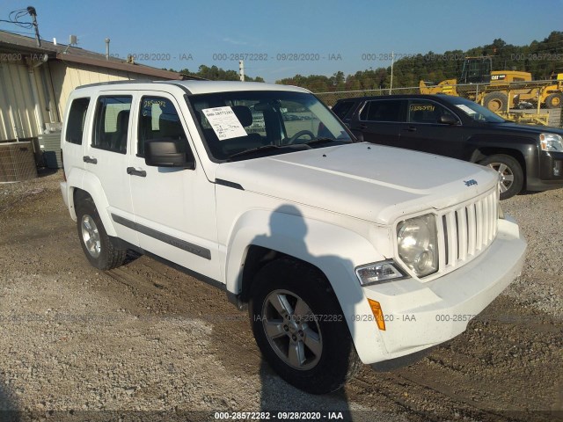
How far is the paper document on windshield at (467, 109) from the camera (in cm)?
770.1
